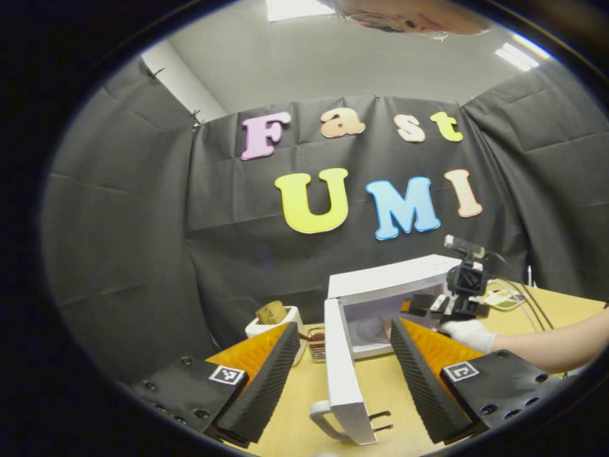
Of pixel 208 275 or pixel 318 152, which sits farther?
pixel 318 152

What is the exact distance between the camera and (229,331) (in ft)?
2.892

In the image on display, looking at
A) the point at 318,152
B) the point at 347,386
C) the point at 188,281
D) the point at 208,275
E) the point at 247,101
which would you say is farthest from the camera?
the point at 247,101

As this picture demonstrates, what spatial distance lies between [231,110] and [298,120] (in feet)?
6.365

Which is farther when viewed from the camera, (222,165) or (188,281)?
(222,165)

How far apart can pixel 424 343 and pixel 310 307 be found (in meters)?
0.874

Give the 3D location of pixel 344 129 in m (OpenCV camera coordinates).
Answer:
(0.205, -0.643, 1.017)

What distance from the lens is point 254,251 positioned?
92.1cm

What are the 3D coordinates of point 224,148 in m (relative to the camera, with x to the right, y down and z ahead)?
(-0.486, -0.520, 1.034)

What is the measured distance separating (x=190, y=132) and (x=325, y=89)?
1796 mm

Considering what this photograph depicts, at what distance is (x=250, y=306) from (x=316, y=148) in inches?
38.17

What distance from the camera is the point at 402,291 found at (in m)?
0.442

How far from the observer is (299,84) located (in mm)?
1871

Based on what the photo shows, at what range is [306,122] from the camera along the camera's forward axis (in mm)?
1051

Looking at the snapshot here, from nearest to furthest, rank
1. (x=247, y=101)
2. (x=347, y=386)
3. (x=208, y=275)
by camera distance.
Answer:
(x=347, y=386) → (x=208, y=275) → (x=247, y=101)

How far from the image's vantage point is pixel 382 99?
104.5 cm

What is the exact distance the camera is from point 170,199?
0.816 metres

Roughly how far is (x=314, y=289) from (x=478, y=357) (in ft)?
2.907

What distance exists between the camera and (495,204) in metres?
0.827

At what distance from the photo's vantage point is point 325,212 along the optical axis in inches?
37.32

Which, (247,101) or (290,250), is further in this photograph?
(247,101)

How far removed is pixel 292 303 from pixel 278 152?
87.4 cm

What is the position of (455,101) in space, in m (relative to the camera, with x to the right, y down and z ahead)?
(1.176, -1.251, 1.003)
